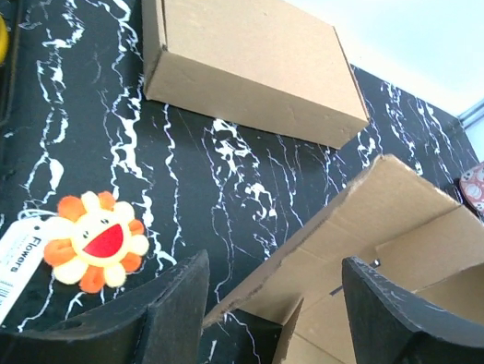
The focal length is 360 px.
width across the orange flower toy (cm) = 7
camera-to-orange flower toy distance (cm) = 24
